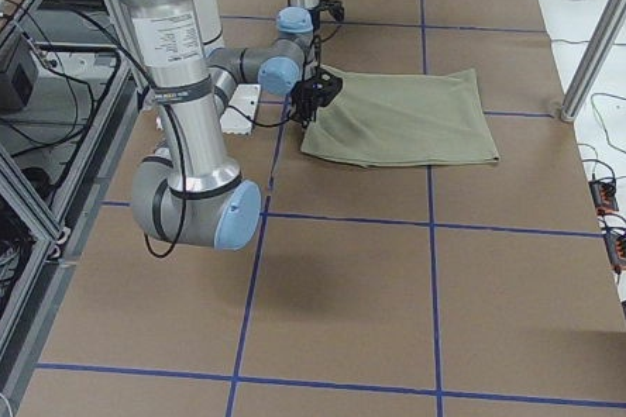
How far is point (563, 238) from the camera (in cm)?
121.3
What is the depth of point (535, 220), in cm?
124.8
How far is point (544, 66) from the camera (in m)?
1.575
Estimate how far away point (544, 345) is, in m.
1.062
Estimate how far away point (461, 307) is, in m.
1.114
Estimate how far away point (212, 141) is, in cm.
77.6
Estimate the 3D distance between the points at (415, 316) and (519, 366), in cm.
22.7
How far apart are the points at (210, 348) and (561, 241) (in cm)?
82.1
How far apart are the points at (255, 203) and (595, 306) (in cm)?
75.9
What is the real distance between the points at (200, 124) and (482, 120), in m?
0.920
